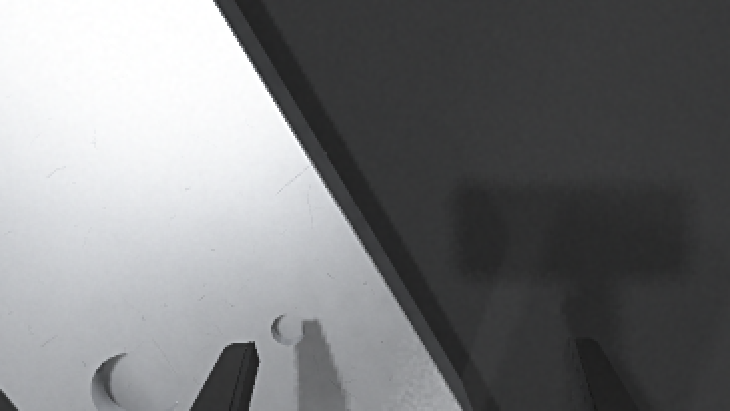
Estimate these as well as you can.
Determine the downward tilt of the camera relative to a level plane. about 78°
